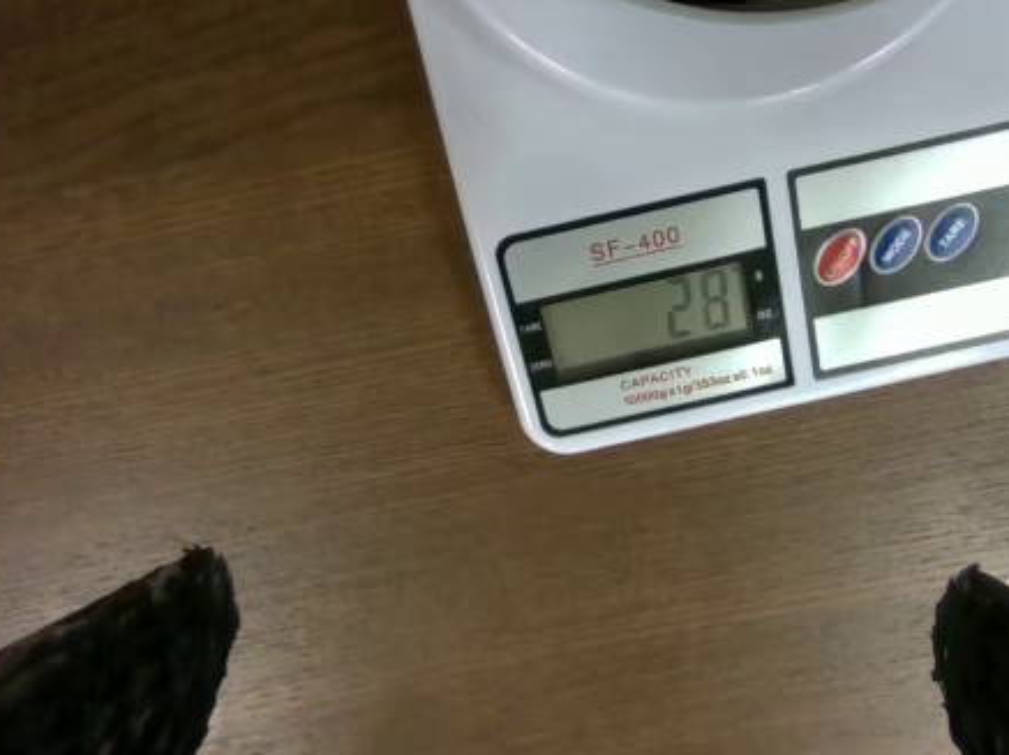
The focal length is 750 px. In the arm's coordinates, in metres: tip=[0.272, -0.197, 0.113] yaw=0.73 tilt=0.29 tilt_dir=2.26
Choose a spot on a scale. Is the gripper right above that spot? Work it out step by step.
Scale: at (770, 176)
Spot straight below the gripper: (592, 402)
Gap right in the picture ≈ 0.043 m
Gap up in the picture ≈ 0.058 m
Picture right, in the arm's axes = (cos(yaw), sin(yaw)) = (cos(0.73), sin(0.73)) = (0.745, 0.667)
Picture up, in the arm's axes = (-sin(yaw), cos(yaw)) = (-0.667, 0.745)
Move = gap right × picture right + gap up × picture up = 0.043 × (0.745, 0.667) + 0.058 × (-0.667, 0.745) = (-0.007, 0.072) m
New position = tip + move = (0.272, -0.197) + (-0.007, 0.072) = (0.265, -0.125) m
Length of the move = √((-0.007)² + 0.072²) = 0.072 m
Lined up (within 0.02 m)? 0.072 ≥ 0.02, so no
